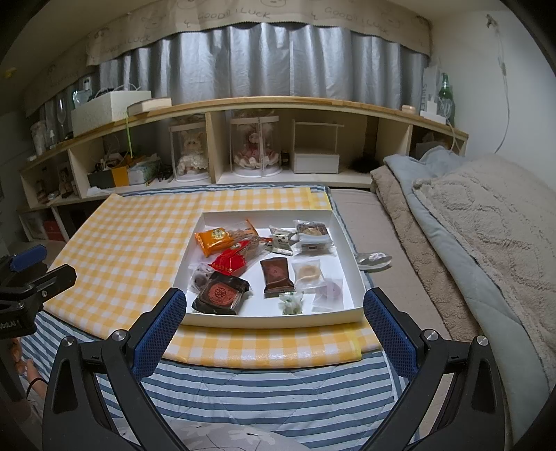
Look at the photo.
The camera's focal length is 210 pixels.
1. For my depth test, please say which of the shallow white tray at column 344, row 244 and the dark round-printed cake at column 221, row 292 is the farther object.
The shallow white tray.
2. For my depth test, please say which of the surface at column 236, row 166 and the surface at column 303, row 405 is the farther object.
The surface at column 236, row 166.
3. For my depth test, please say which of the blue striped quilt at column 278, row 398 and the red packet at column 230, row 259 is the farther object.
The red packet.
